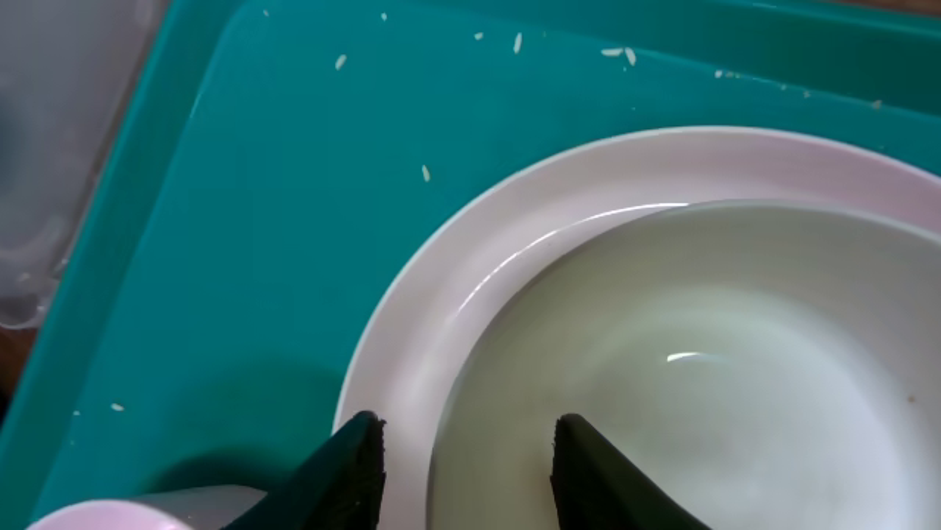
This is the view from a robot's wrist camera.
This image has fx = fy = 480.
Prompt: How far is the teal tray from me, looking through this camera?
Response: 17.9 cm

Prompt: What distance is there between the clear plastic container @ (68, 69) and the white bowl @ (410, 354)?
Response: 21.7 cm

